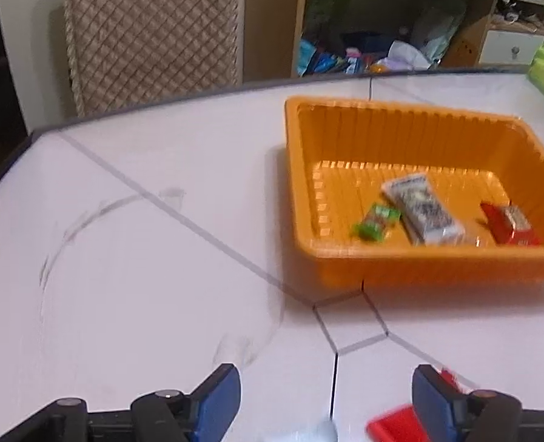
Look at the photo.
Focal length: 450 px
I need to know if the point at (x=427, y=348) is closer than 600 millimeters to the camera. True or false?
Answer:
True.
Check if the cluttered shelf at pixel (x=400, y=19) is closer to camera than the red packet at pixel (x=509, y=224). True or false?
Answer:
False.
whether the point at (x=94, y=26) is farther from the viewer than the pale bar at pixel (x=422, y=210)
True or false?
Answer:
True.
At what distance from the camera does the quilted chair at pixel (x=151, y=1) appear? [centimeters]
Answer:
~99.2 centimeters.
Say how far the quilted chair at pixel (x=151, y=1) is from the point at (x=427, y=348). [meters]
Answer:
~1.016 meters.
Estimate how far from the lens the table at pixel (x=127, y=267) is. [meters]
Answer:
~0.374 meters.
